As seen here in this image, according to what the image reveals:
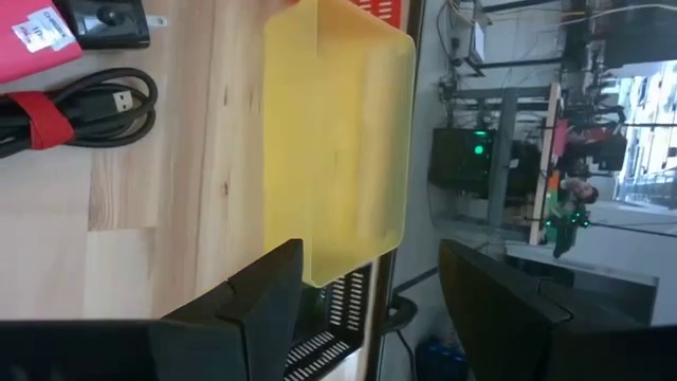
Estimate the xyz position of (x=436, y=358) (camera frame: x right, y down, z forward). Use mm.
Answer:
(856, 1476, 3037)

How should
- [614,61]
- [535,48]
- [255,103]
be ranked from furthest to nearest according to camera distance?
1. [535,48]
2. [614,61]
3. [255,103]

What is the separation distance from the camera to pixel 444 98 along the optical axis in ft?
9.679

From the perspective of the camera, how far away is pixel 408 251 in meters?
2.748

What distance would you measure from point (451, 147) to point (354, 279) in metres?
2.579

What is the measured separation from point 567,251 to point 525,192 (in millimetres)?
773

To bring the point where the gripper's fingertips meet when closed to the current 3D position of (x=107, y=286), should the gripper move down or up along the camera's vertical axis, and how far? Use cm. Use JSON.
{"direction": "down", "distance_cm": 4.5}

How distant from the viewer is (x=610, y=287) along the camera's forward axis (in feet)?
10.940

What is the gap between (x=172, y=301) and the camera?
0.889 ft

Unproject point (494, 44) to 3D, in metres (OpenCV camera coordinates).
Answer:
(1.359, -1.298, 2.997)

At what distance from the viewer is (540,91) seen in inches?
107.53

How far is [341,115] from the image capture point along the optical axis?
417 mm

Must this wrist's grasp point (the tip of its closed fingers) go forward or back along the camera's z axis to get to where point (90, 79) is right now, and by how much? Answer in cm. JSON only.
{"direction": "forward", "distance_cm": 8.2}

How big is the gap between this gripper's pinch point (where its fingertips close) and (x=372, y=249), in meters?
0.317

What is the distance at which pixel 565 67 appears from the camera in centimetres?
270.0

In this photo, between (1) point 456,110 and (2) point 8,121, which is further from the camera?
(1) point 456,110

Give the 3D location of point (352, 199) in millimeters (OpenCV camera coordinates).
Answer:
(17, 9, 461)

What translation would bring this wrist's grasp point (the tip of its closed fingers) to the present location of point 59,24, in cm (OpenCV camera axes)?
(-14.8, -10.1, 5.7)

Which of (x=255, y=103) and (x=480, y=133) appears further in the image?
(x=480, y=133)

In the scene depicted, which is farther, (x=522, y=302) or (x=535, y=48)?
(x=535, y=48)

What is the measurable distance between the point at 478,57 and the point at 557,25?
61.8cm

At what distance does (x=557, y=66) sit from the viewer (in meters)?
2.722

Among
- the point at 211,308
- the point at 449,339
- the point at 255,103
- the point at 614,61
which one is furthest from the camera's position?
the point at 449,339

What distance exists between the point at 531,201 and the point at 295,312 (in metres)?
3.022

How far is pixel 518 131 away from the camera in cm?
277.0

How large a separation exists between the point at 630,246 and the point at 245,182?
3859 mm

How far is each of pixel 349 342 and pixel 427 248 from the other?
276.2 centimetres
